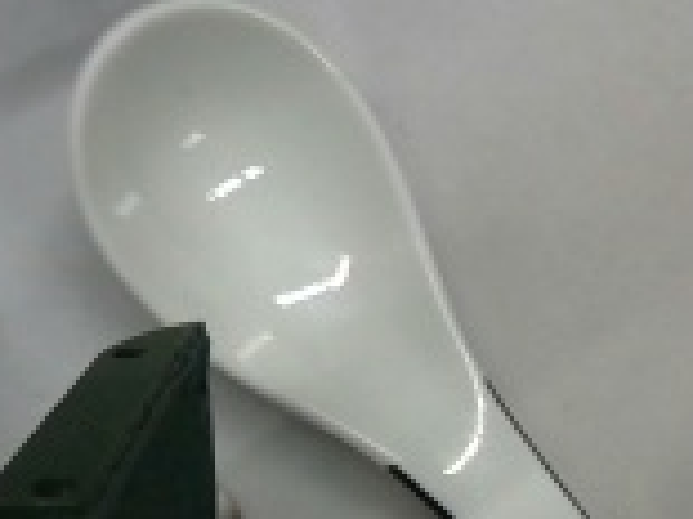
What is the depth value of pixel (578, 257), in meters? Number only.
0.155

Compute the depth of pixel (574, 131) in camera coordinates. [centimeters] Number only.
16.2

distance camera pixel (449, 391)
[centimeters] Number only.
13.7

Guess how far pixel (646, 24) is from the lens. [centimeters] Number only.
17.1

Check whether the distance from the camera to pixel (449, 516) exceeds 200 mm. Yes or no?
no

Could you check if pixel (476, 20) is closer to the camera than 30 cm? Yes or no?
yes

